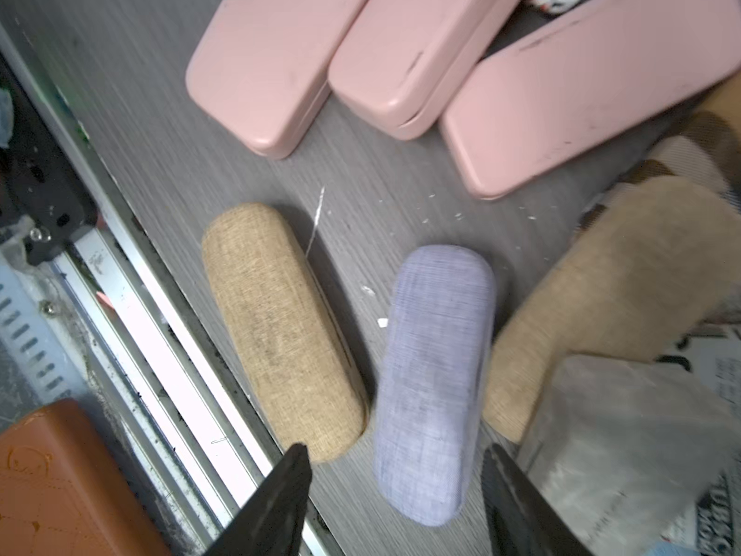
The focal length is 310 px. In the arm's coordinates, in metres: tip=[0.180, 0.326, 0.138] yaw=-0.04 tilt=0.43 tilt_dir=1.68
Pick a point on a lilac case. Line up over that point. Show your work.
Lilac case: at (435, 374)
Going straight down, the gripper lands at: (418, 367)
Gap right in the picture ~ 0.010 m
Gap up in the picture ~ -0.003 m
Picture right, in the arm's axes = (cos(yaw), sin(yaw)) = (cos(-0.04), sin(-0.04)) = (0.999, -0.040)
Picture up, in the arm's axes = (-sin(yaw), cos(yaw)) = (0.040, 0.999)
Move = gap right * picture right + gap up * picture up = 0.010 * (0.999, -0.040) + (-0.003) * (0.040, 0.999) = (0.010, -0.003) m
New position = tip + move = (0.180, 0.326) + (0.010, -0.003) = (0.190, 0.323) m
Length of the move = sqrt(0.010**2 + (-0.003)**2) = 0.010 m
Lined up before the move (within 0.02 m)? 0.010 < 0.02, so yes
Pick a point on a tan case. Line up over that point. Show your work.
Tan case: at (280, 326)
Going straight down, the gripper lands at: (418, 367)
Gap right in the picture ~ -0.083 m
Gap up in the picture ~ 0.021 m
Picture right, in the arm's axes = (cos(yaw), sin(yaw)) = (cos(-0.04), sin(-0.04)) = (0.999, -0.040)
Picture up, in the arm's axes = (-sin(yaw), cos(yaw)) = (0.040, 0.999)
Move = gap right * picture right + gap up * picture up = -0.083 * (0.999, -0.040) + 0.021 * (0.040, 0.999) = (-0.082, 0.024) m
New position = tip + move = (0.180, 0.326) + (-0.082, 0.024) = (0.098, 0.350) m
Length of the move = sqrt((-0.082)**2 + 0.024**2) = 0.085 m
Lined up before the move (within 0.02 m)? 0.085 >= 0.02, so no
